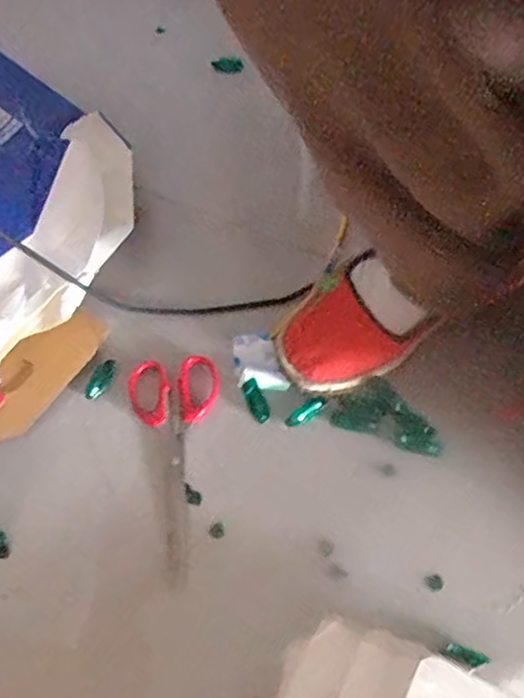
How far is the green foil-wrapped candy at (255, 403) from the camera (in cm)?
47.0
